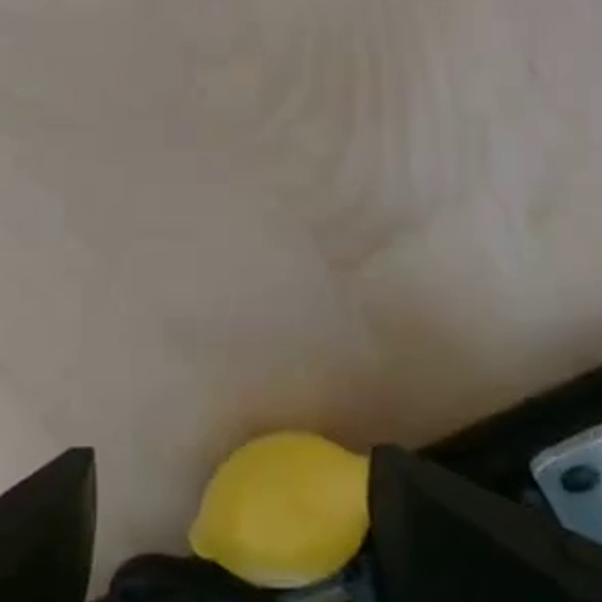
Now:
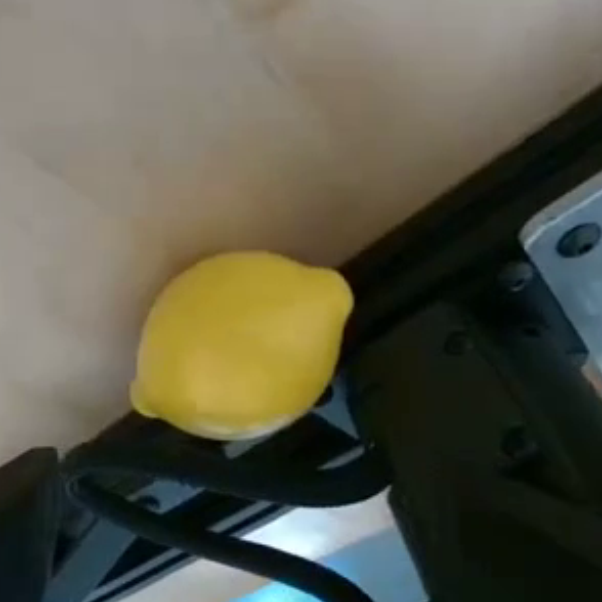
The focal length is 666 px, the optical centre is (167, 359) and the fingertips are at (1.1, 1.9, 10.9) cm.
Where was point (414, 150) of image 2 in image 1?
[452, 385]
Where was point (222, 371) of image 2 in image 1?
[268, 524]
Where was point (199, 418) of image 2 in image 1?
[245, 560]
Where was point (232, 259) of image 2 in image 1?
[291, 437]
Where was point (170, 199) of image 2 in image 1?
[253, 379]
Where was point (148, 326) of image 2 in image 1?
[218, 475]
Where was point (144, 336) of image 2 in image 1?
[210, 486]
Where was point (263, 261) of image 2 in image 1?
[315, 443]
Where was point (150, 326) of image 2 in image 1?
[219, 475]
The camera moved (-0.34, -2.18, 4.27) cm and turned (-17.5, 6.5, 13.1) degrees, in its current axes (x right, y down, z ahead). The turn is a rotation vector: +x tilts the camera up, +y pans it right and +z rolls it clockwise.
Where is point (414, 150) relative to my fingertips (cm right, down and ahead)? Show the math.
In image 1: (452, 385)
Lens distortion: small
With the camera's turn undone = (452, 385) rotated by (17.5, -6.5, -13.1) degrees = (353, 123)
Shift in x = 353 − 414 = -61 px
Pixels from centre = 353 − 167 = 186 px
Depth = (focal length × move right − pixels from centre × move ahead) / shift = (666 × (-0.34) − 186 × 4.27) / (-61) = (-226.44 − 794.22) / (-61) = -1020.66 / (-61) = 16.7 cm
Right of the camera = (x − centre x) × depth / focal length = (414 − 167) × 16.7 / 666 = 6.2 cm
Down from the camera = (y − centre y) × depth / focal length = (150 − 359) × 16.7 / 666 = -5.2 cm
Offset = (right, down, depth) − fingertips = (6.2, -5.2, 16.7) − (1.1, 1.9, 10.9) = (5.1, -7.1, 5.8) cm
Between the fingers? no
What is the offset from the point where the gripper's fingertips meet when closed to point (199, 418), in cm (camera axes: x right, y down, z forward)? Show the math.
In image 1: (245, 560)
Lens distortion: small
With the camera's turn undone = (245, 560) rotated by (17.5, -6.5, -13.1) degrees = (186, 338)
Shift in y = 338 − 418 = -80 px
Pixels from centre = 338 − 359 = -21 px
Depth = (focal length × move down − pixels from centre × move ahead) / shift = (666 × (-2.18) − (-21) × 4.27) / (-80) = (-1451.88 − (-89.67)) / (-80) = -1362.21 / (-80) = 17.0 cm
Right of the camera = (x − centre x) × depth / focal length = (199 − 167) × 17.0 / 666 = 0.8 cm
Down from the camera = (y − centre y) × depth / focal length = (418 − 359) × 17.0 / 666 = 1.5 cm
Offset = (right, down, depth) − fingertips = (0.8, 1.5, 17.0) − (1.1, 1.9, 10.9) = (-0.3, -0.4, 6.1) cm
Between the fingers? no
